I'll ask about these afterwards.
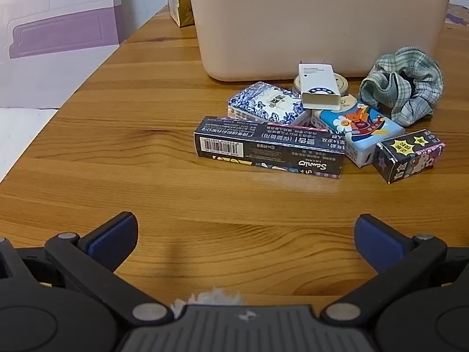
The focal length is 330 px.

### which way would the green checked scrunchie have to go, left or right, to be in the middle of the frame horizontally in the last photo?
left

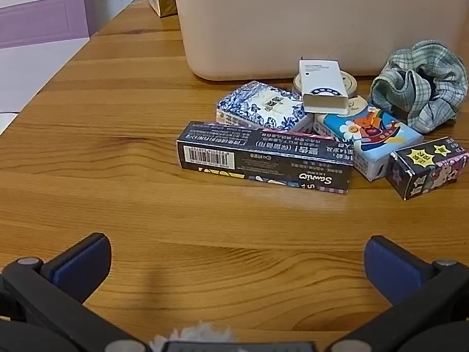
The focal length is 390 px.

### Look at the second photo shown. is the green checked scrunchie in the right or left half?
right

